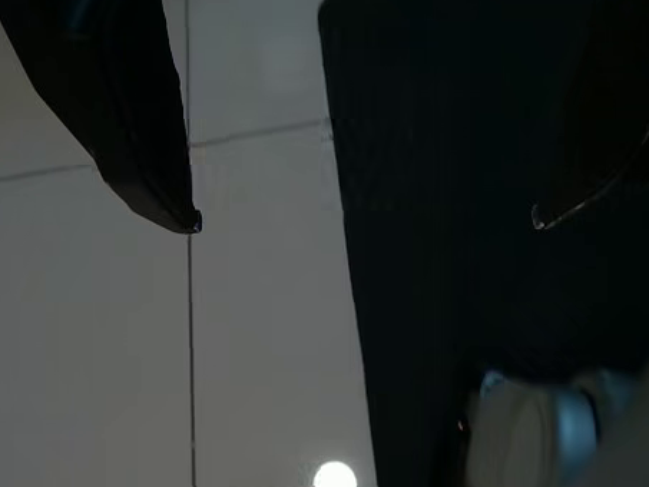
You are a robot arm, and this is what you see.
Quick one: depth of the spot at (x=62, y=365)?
Somewhere near 40.3 cm.
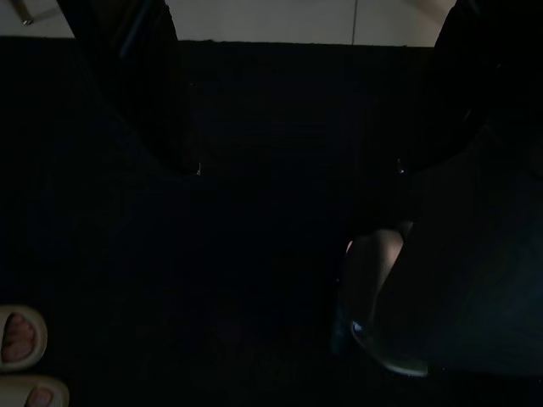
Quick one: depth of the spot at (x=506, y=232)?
Somewhere near 6.4 cm.
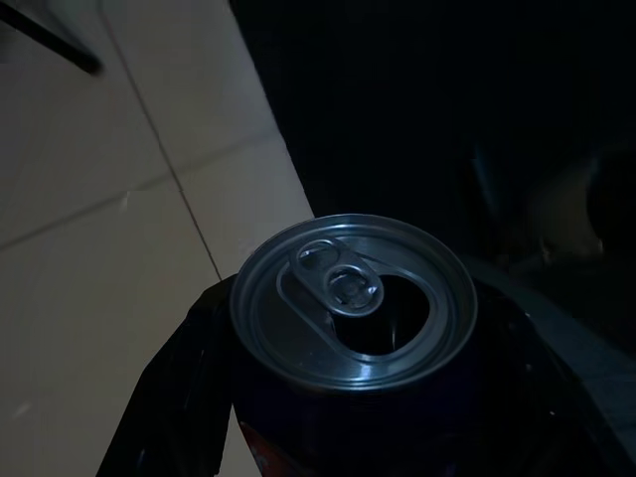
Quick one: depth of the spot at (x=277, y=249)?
Somewhere near 8.6 cm.
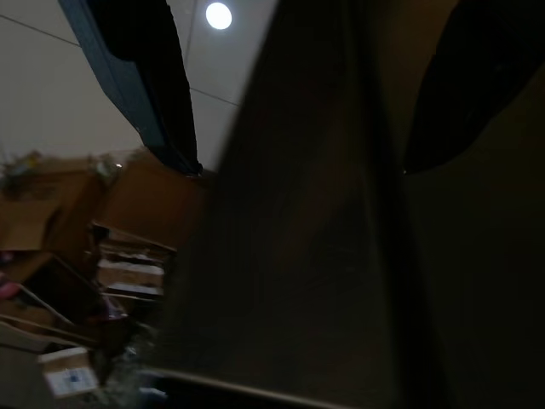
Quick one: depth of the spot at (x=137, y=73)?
Somewhere near 6.3 cm.
